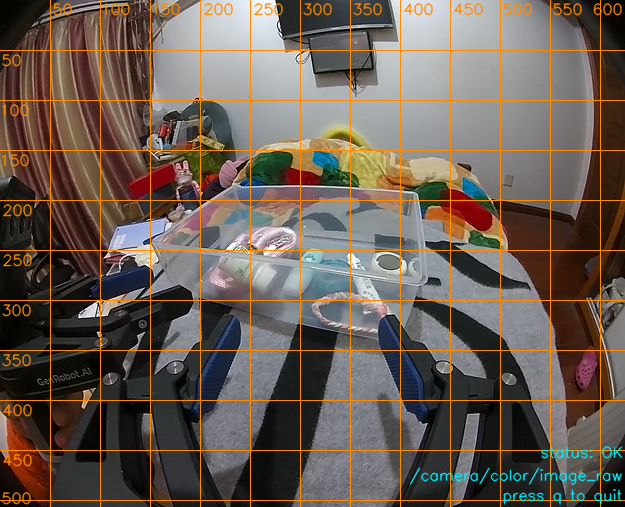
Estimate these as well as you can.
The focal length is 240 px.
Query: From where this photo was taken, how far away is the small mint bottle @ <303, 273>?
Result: 17.1 centimetres.
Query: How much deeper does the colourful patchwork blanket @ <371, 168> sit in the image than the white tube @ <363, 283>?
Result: 63.5 centimetres.
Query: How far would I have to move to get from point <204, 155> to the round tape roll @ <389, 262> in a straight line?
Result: 178.1 centimetres.
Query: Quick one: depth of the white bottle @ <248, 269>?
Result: 19.0 centimetres.
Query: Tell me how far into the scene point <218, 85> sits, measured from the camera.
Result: 146.3 centimetres.
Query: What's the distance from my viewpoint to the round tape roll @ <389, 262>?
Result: 23.6 centimetres.
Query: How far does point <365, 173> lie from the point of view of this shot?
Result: 79.9 centimetres.
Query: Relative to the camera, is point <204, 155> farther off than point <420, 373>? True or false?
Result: True.
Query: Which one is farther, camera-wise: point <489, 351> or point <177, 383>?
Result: Point <489, 351>.
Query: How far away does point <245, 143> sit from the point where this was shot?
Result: 176.4 centimetres.
